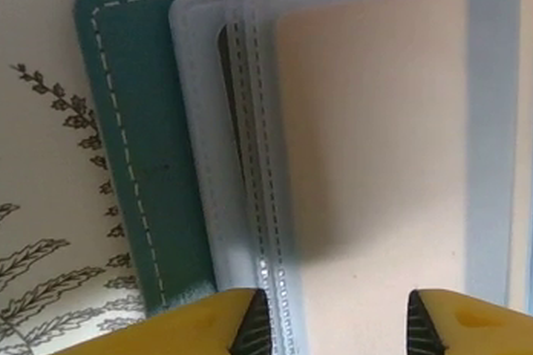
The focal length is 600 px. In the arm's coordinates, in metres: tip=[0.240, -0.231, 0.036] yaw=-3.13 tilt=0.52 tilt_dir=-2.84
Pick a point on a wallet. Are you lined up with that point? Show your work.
Wallet: at (345, 126)
Going straight down, the gripper lands at: (310, 282)
Offset right in the image ≈ 0.006 m
Offset up in the image ≈ 0.028 m
Image right, in the arm's axes = (cos(yaw), sin(yaw)) = (cos(-3.13), sin(-3.13)) = (-1.000, -0.012)
Image up, in the arm's axes = (-sin(yaw), cos(yaw)) = (0.012, -1.000)
Move = offset right × image right + offset up × image up = 0.006 × (-1.000, -0.012) + 0.028 × (0.012, -1.000) = (-0.006, -0.028) m
Target = tip + move = (0.240, -0.231) + (-0.006, -0.028) = (0.234, -0.259) m
Length of the move = √((-0.006)² + (-0.028)²) = 0.029 m
Lined up (within 0.02 m)? 0.029 ≥ 0.02, so no
